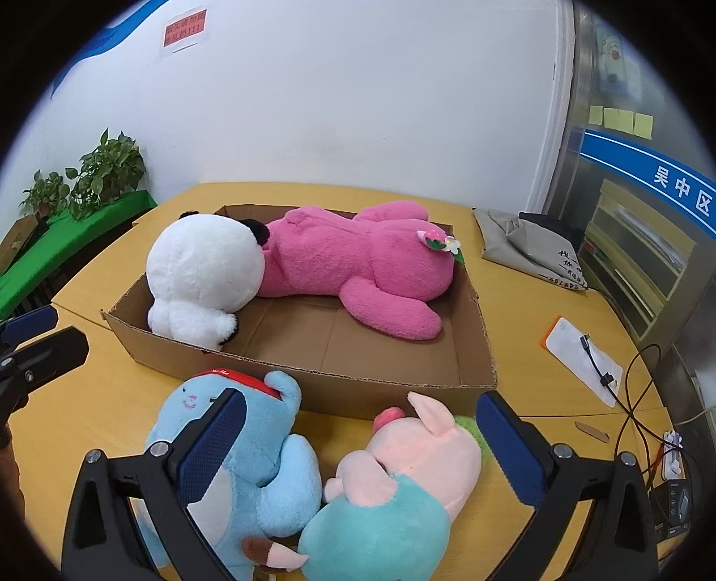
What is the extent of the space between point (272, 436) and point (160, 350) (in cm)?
16.8

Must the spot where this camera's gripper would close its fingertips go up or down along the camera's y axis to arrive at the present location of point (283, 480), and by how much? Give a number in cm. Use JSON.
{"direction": "down", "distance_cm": 8.2}

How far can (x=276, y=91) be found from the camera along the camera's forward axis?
70.8cm

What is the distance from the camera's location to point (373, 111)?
0.756m

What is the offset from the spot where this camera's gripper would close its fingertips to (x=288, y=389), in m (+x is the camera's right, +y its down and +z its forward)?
(-0.057, 0.028, 0.080)

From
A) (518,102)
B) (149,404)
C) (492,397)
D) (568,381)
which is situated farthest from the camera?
(518,102)

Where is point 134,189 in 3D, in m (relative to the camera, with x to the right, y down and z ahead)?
(-1.061, -0.561, 0.901)

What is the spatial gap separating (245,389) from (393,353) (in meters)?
0.199

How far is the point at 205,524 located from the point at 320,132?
1.015 meters

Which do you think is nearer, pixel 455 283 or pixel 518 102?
pixel 455 283

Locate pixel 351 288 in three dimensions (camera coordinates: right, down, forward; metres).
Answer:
(-0.010, -0.026, 0.367)

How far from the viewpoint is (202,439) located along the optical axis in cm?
7.0

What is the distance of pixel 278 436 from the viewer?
0.183 metres

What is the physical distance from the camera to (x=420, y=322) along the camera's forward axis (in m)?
0.345

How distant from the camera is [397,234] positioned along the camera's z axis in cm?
35.6

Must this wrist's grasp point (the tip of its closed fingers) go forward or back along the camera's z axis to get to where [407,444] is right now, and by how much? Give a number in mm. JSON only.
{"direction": "forward", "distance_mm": 43}

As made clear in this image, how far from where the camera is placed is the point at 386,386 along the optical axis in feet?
0.721

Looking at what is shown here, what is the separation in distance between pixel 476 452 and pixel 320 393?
14.3cm

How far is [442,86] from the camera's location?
67.1cm

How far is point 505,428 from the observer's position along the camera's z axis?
0.080m

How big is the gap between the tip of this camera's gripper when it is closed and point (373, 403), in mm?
125

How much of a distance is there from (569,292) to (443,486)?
639 millimetres

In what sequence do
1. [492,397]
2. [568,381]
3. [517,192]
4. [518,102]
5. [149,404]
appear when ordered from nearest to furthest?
1. [492,397]
2. [149,404]
3. [568,381]
4. [518,102]
5. [517,192]

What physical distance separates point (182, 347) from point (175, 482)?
0.679ft

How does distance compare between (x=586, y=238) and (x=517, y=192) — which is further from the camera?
(x=517, y=192)

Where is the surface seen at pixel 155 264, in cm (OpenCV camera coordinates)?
(-22.8, -4.8, 24.6)

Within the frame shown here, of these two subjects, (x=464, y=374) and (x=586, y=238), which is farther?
(x=586, y=238)
